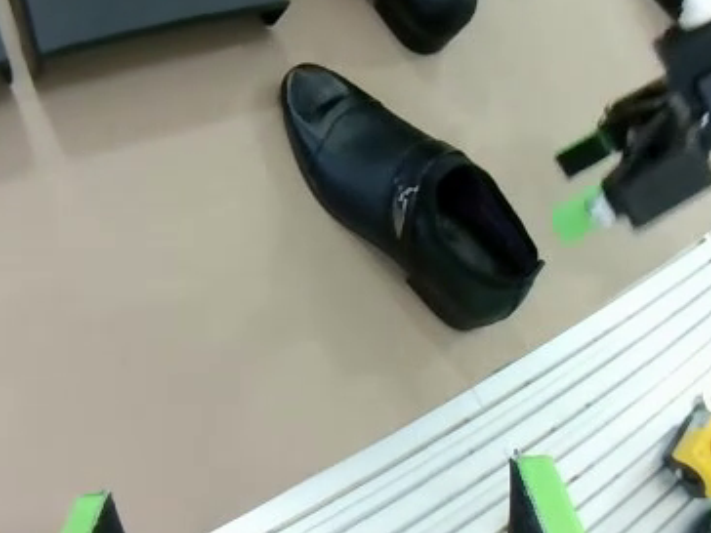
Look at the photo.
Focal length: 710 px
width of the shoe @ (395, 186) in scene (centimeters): 10
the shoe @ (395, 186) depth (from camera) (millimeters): 532
